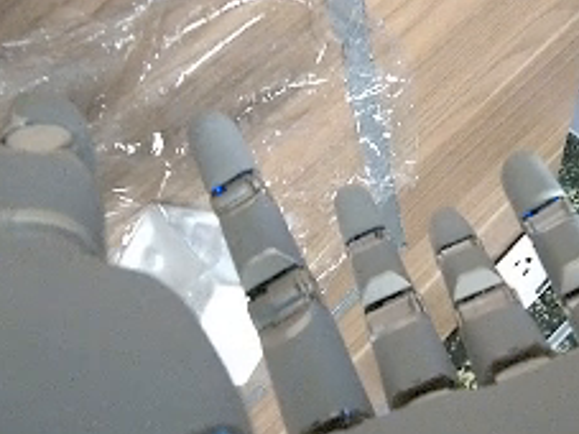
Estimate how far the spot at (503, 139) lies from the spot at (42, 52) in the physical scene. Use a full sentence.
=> In the real scene, the spot at (42, 52) and the spot at (503, 139) are separated by 0.347 m, point to point.
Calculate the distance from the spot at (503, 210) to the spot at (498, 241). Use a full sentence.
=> The 3D distance between the spot at (503, 210) and the spot at (498, 241) comes to 0.052 m.
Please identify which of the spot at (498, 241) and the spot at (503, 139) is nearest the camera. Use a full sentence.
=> Checking the spot at (498, 241) against the spot at (503, 139), the one with less depth is the spot at (503, 139).
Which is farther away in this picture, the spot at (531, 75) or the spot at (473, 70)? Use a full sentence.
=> Between the spot at (531, 75) and the spot at (473, 70), the one lying at greater depth is the spot at (531, 75).
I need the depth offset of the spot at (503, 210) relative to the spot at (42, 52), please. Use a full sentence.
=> Along the viewing axis, the spot at (503, 210) lies beyond the spot at (42, 52) by 0.344 m.
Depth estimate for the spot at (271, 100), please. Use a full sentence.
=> Relative to the camera, the spot at (271, 100) sits at a depth of 0.250 m.
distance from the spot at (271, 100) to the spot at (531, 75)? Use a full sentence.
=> The segment joining the spot at (271, 100) and the spot at (531, 75) has a length of 0.242 m.
